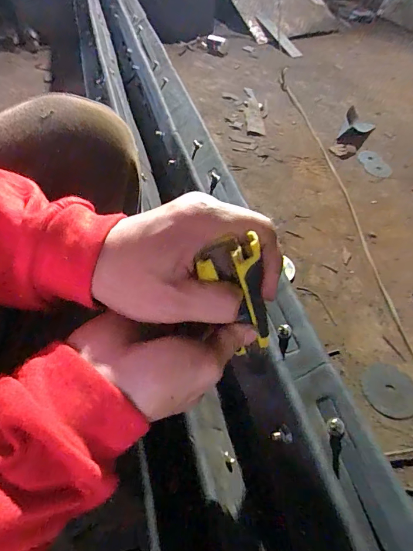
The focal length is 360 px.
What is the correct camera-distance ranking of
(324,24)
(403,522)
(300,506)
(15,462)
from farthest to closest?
1. (324,24)
2. (300,506)
3. (403,522)
4. (15,462)

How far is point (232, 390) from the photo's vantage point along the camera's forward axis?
0.371 m

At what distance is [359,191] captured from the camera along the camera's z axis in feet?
3.343

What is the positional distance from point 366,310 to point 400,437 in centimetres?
25.7

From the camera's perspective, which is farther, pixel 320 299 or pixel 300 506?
pixel 320 299

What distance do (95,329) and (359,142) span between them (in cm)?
125.2

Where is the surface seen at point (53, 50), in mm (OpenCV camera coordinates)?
(-709, -1037, 1653)

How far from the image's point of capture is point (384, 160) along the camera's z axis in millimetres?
1147

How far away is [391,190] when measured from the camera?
1.039 m

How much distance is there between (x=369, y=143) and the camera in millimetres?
1195

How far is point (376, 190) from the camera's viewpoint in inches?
40.76

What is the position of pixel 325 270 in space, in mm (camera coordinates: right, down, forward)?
(278, -12, 836)

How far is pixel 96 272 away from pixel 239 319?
9.6cm

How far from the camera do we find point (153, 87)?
678 mm

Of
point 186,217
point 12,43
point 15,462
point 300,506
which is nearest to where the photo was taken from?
point 15,462

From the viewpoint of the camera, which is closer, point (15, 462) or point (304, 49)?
point (15, 462)

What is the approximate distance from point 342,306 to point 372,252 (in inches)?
7.99

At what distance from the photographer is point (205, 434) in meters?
0.295

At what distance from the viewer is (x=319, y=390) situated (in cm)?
35.8

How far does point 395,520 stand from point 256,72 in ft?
5.674

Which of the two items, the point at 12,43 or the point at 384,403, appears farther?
the point at 12,43

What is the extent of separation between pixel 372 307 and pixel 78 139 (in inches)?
27.05

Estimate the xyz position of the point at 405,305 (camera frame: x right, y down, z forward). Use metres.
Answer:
(0.432, 0.064, 0.777)
